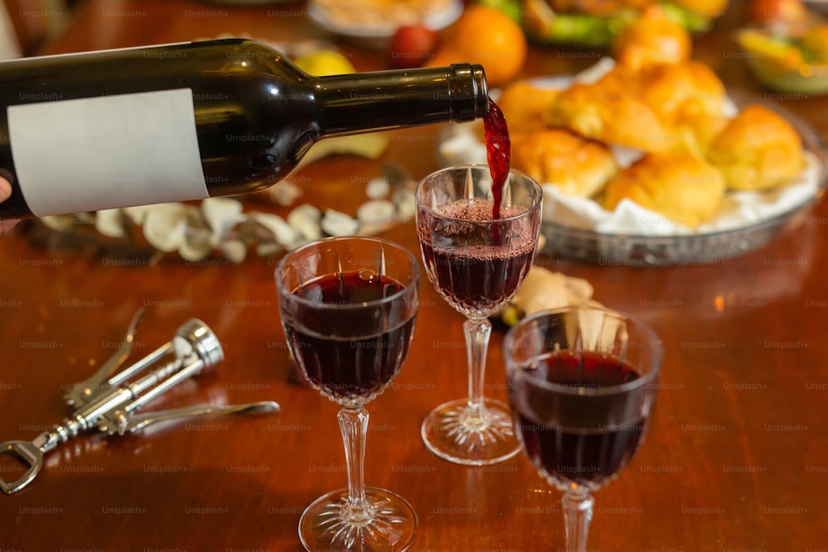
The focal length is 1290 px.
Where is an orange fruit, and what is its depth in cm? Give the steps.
Position in the image: (485, 44)
Endpoints: (445, 36), (526, 52)
Size in the image = √((526 - 445)² + (52 - 36)²) = 83 px
Real size ≈ 6.9 cm
Depth = focal length × real size / size in the image = 1290 × 6.9 / 83 = 107.2 cm
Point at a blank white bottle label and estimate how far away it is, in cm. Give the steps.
Position in the image: (107, 151)
Endpoints: (12, 156), (198, 146)
Size in the image = √((198 - 12)² + (156 - 146)²) = 186 px
Real size ≈ 9.2 cm
Depth = focal length × real size / size in the image = 1290 × 9.2 / 186 = 63.8 cm
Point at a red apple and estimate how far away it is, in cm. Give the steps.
Position in the image: (412, 45)
Endpoints: (391, 60), (435, 31)
Size in the image = √((435 - 391)² + (60 - 31)²) = 53 px
Real size ≈ 4.7 cm
Depth = focal length × real size / size in the image = 1290 × 4.7 / 53 = 114.4 cm
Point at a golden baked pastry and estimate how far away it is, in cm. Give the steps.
Position in the image: (611, 115)
Endpoints: (556, 98), (676, 136)
Size in the image = √((676 - 556)² + (136 - 98)²) = 126 px
Real size ≈ 8.5 cm
Depth = focal length × real size / size in the image = 1290 × 8.5 / 126 = 87.0 cm
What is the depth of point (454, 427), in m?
0.723
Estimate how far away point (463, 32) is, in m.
1.095
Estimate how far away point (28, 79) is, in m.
0.644
